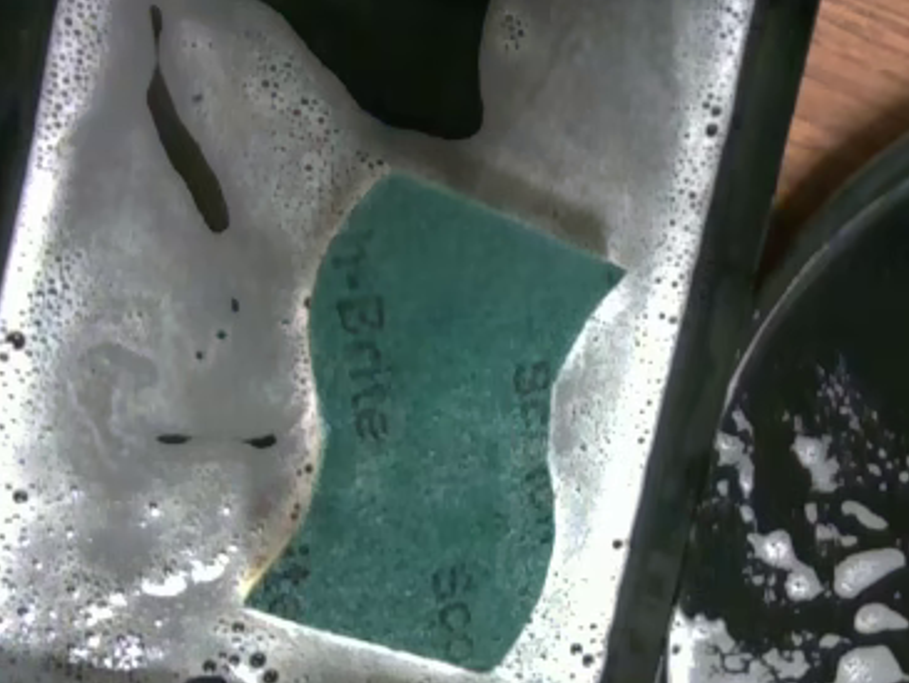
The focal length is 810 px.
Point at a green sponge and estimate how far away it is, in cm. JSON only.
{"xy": [459, 297], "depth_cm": 20.2}
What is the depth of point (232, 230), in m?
0.206
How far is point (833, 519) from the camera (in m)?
0.268
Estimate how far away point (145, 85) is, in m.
0.197
